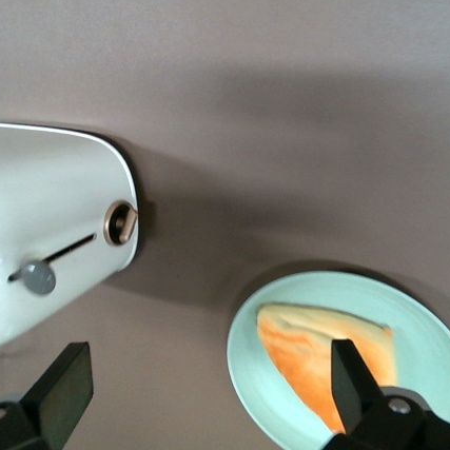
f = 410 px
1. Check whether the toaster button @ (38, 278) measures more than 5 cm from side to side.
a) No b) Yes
a) No
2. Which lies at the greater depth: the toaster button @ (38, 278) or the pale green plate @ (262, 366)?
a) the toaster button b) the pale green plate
b) the pale green plate
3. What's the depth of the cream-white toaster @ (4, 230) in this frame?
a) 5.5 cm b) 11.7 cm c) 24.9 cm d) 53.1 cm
c) 24.9 cm
